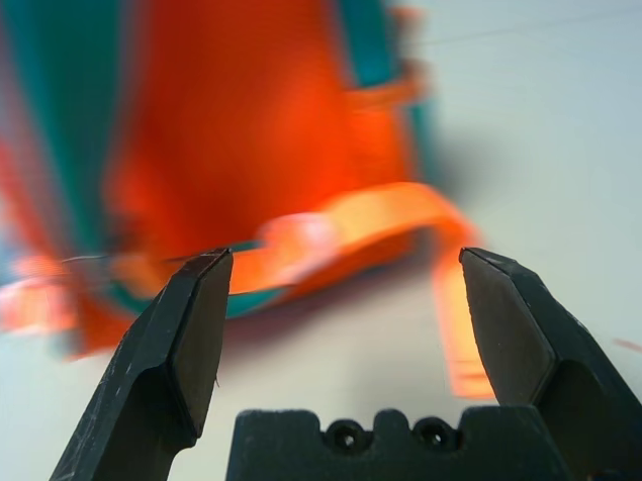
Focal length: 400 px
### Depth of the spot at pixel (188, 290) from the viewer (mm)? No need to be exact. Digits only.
93

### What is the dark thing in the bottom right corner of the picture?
A black gripper finger

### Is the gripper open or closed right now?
The gripper is open, with a wide gap between its two fingers.

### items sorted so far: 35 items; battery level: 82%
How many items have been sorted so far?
So far, 35 items have been sorted.

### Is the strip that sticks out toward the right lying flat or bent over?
It is bent over, arching up and then dropping down toward the surface.

